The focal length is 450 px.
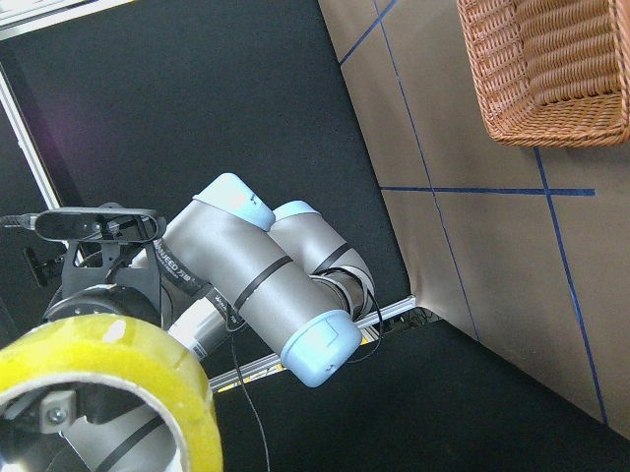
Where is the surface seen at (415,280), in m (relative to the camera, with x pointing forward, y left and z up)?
(1.433, -0.314, -0.146)

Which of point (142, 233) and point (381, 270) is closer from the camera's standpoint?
point (142, 233)

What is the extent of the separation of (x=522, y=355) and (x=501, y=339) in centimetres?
7.4

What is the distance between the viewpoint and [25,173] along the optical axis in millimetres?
1274

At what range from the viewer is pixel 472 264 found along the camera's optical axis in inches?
39.64

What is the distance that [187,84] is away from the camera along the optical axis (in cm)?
135.1

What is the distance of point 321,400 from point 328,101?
87.5 cm

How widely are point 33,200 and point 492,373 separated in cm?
128.0

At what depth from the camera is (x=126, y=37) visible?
4.286 ft

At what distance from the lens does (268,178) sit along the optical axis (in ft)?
4.663

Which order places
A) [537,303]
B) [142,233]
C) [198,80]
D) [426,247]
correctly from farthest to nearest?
[198,80], [426,247], [537,303], [142,233]

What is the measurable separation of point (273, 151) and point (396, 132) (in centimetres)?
42.8

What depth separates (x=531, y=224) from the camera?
0.739 meters

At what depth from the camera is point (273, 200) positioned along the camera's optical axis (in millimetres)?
1431

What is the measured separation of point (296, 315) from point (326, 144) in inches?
42.51

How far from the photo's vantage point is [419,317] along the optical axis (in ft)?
4.836

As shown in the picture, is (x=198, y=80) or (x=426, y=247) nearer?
(x=426, y=247)

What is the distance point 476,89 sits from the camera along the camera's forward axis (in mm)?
624

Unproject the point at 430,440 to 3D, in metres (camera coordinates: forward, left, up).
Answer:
(0.854, -0.215, -0.386)

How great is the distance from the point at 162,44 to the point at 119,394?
1.269 metres

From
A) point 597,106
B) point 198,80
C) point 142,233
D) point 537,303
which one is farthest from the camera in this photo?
point 198,80

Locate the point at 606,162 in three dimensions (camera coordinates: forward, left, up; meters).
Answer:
(0.541, -0.346, 0.086)
